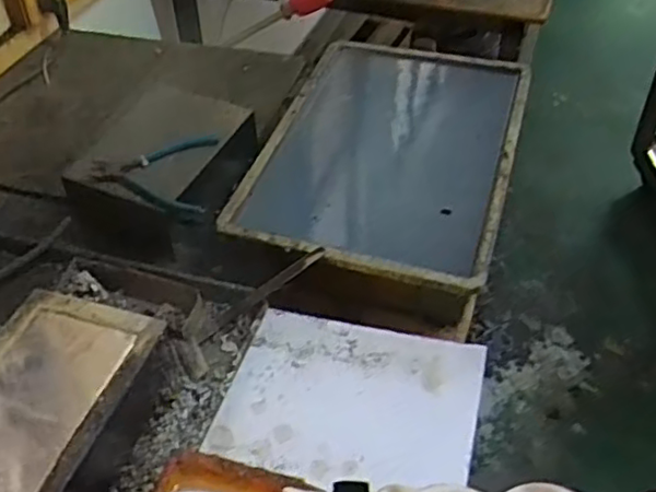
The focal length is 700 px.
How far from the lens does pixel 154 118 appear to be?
2.963 feet

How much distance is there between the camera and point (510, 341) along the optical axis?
1872 mm

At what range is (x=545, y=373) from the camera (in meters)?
1.811

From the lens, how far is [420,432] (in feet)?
2.143

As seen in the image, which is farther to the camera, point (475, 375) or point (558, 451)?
point (558, 451)

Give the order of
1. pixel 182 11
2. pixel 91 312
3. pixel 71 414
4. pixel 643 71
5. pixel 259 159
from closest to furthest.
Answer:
1. pixel 71 414
2. pixel 91 312
3. pixel 259 159
4. pixel 182 11
5. pixel 643 71

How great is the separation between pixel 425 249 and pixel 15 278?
0.454 meters

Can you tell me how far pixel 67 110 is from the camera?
1063mm

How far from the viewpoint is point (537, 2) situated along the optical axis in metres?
1.375

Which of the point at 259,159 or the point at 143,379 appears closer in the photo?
the point at 143,379

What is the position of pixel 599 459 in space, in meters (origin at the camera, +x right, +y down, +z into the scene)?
(0.662, 0.521, 1.711)

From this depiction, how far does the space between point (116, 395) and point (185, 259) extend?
0.967ft

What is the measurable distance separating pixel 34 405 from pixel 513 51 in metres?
1.122

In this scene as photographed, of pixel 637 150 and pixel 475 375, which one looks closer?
pixel 475 375

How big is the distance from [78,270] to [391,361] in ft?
1.061

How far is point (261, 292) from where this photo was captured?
0.723m

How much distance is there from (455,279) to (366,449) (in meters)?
0.189

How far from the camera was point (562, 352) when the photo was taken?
1.881 metres

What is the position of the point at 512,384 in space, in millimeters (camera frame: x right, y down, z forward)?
(460, 346, 1755)

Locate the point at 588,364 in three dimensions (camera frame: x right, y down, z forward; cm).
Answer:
(69.4, 31.6, 186.8)

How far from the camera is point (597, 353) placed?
6.229ft

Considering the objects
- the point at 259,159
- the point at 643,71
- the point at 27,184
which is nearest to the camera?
the point at 259,159

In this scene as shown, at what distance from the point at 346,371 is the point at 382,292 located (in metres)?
0.126
